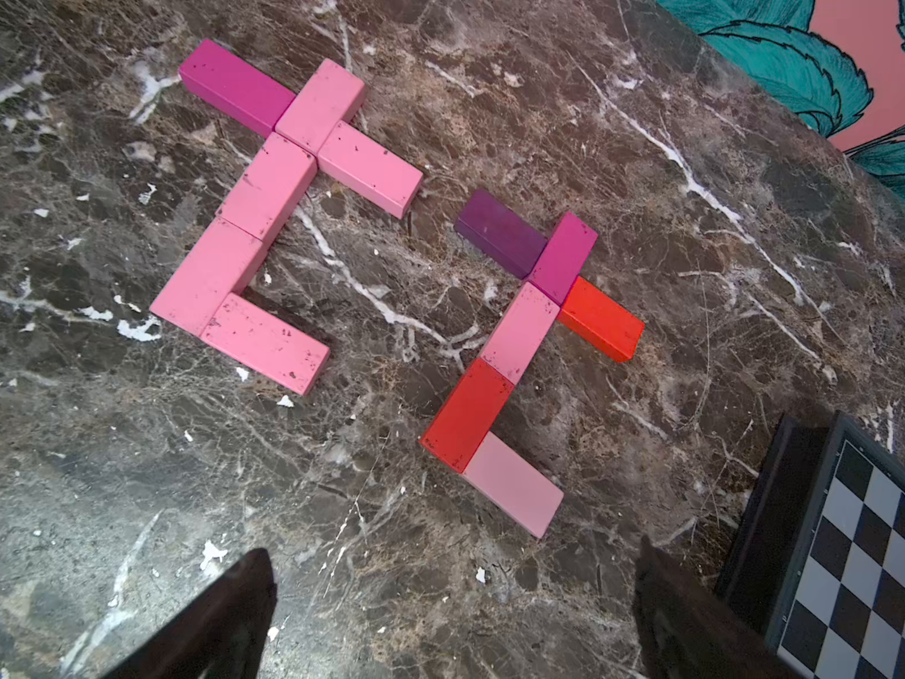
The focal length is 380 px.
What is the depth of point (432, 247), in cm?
25.9
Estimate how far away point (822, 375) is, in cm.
32.3
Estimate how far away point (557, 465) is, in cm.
25.3
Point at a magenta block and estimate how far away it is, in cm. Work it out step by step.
Pixel: (220, 78)
Edge pixels: (220, 109), (249, 64)
Size in the image = √((249 − 220)² + (109 − 64)²) = 54 px
Actual size ≈ 3.2 cm
Distance from the camera = focal length × actual size ÷ size in the image = 380 × 3.2 ÷ 54 = 22.5 cm
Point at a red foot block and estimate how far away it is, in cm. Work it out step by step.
Pixel: (454, 434)
Edge pixels: (440, 458), (497, 371)
Size in the image = √((497 − 440)² + (458 − 371)²) = 104 px
Actual size ≈ 6.0 cm
Distance from the camera = focal length × actual size ÷ size in the image = 380 × 6.0 ÷ 104 = 21.9 cm
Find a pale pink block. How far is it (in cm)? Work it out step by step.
Pixel: (507, 479)
Edge pixels: (475, 453), (552, 517)
Size in the image = √((552 − 475)² + (517 − 453)²) = 100 px
Actual size ≈ 5.9 cm
Distance from the camera = focal length × actual size ÷ size in the image = 380 × 5.9 ÷ 100 = 22.4 cm
